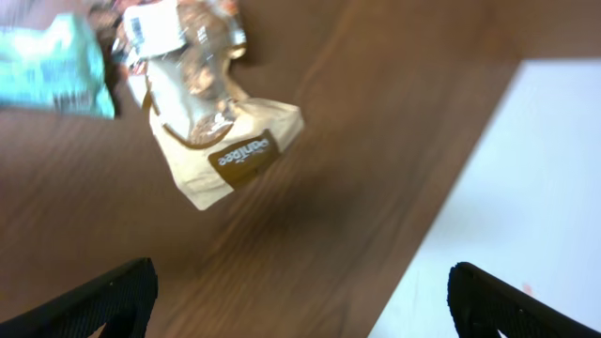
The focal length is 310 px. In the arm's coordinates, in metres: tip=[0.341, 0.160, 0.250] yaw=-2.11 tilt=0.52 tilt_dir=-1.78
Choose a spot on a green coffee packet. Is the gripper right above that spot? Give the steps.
Green coffee packet: at (51, 57)
Where the gripper would land: (182, 138)
Gap right in the picture ≈ -0.088 m
Gap up in the picture ≈ 0.072 m
Picture right, in the arm's axes = (cos(yaw), sin(yaw)) = (cos(-2.11), sin(-2.11)) = (-0.513, -0.858)
Picture up, in the arm's axes = (-sin(yaw), cos(yaw)) = (0.858, -0.513)
Move = gap right × picture right + gap up × picture up = -0.088 × (-0.513, -0.858) + 0.072 × (0.858, -0.513) = (0.107, 0.039) m
Goal = tip + move = (0.341, 0.160) + (0.107, 0.039) = (0.448, 0.199) m
Length of the move = √(0.107² + 0.039²) = 0.114 m
Lined up (within 0.02 m)? 0.114 ≥ 0.02, so no
